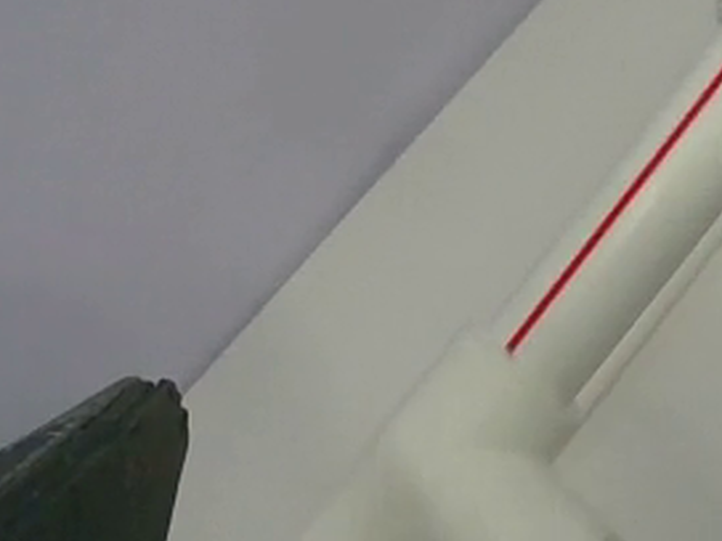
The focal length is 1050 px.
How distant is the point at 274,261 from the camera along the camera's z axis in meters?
0.810

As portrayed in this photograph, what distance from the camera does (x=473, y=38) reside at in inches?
29.78

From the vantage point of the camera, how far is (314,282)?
2.644ft

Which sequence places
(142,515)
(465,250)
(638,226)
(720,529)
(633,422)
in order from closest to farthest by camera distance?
(142,515)
(638,226)
(720,529)
(633,422)
(465,250)

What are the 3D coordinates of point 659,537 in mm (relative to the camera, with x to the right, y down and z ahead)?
(170, 152, 577)

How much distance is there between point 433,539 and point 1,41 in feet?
1.579

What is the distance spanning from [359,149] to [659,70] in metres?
0.227

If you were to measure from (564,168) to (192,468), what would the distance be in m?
0.368

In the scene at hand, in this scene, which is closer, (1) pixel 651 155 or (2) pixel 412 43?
(1) pixel 651 155

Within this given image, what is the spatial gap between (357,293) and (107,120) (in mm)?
218

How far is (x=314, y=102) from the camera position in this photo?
0.729m

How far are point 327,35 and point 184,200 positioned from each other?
0.150 metres

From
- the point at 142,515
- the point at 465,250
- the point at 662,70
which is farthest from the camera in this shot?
the point at 465,250

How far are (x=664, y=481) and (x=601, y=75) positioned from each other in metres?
0.281

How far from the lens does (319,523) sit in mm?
223

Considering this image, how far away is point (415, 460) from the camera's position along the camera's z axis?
0.210 m

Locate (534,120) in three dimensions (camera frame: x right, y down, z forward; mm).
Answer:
(123, -105, 723)

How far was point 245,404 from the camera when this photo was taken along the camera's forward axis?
0.809 meters

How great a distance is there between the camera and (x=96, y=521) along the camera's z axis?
118 mm

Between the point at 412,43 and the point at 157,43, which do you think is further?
the point at 412,43

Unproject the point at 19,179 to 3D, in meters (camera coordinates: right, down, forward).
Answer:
(-0.205, -0.056, 0.663)

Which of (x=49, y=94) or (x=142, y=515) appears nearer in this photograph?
(x=142, y=515)

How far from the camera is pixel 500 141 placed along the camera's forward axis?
737 millimetres
